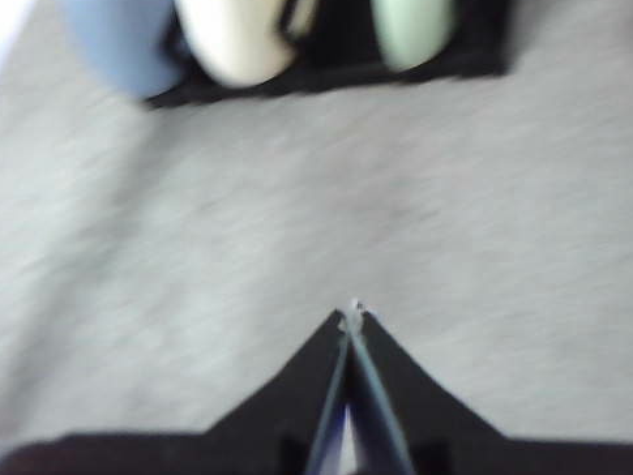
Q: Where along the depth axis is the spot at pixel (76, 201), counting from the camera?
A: 66.0 centimetres
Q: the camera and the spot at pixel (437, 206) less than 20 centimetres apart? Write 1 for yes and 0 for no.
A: 0
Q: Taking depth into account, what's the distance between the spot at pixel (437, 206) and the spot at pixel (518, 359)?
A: 11.8 centimetres
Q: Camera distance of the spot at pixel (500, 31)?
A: 40.3 centimetres
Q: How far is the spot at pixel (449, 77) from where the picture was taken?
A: 43.5 centimetres
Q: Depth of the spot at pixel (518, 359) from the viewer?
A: 33.6 centimetres
